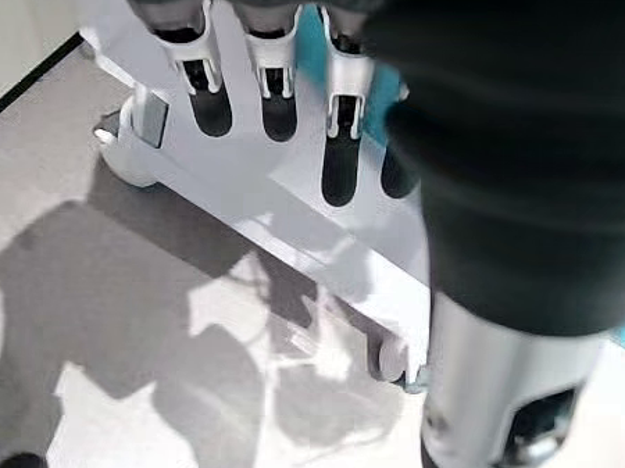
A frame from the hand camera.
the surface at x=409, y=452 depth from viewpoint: 78.4 cm
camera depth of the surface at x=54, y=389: 57.3 cm
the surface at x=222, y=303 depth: 68.6 cm
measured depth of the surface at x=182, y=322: 65.6 cm
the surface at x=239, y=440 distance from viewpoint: 66.1 cm
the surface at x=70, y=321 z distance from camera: 59.6 cm
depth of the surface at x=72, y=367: 58.7 cm
